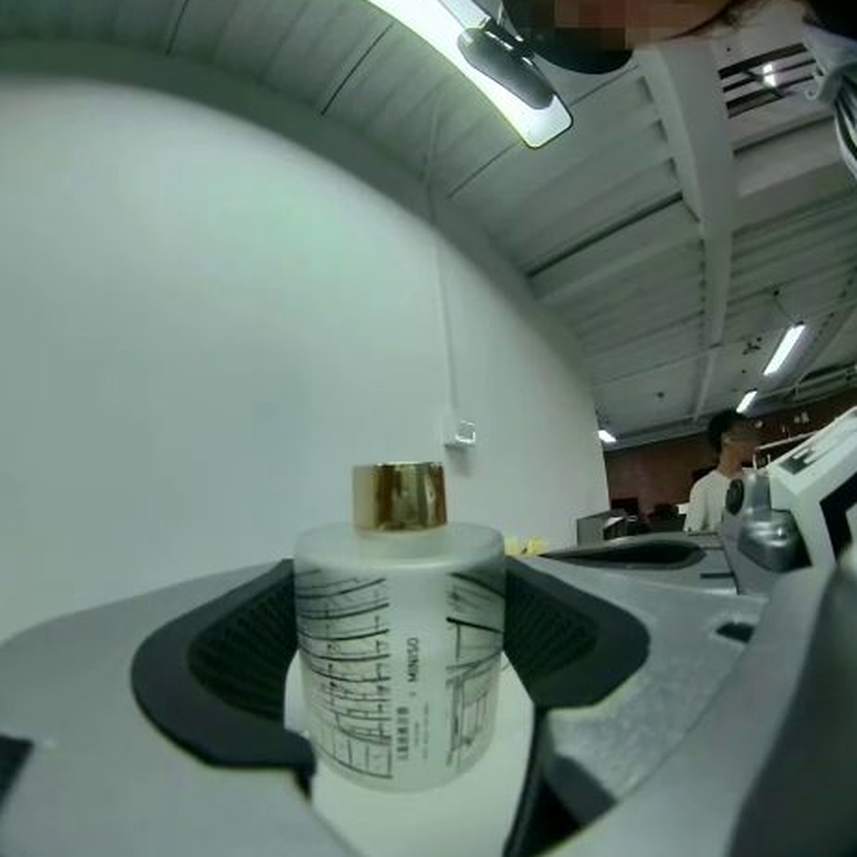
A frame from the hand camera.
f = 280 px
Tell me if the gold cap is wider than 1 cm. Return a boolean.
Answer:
true
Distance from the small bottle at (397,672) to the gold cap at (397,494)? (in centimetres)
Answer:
4.8
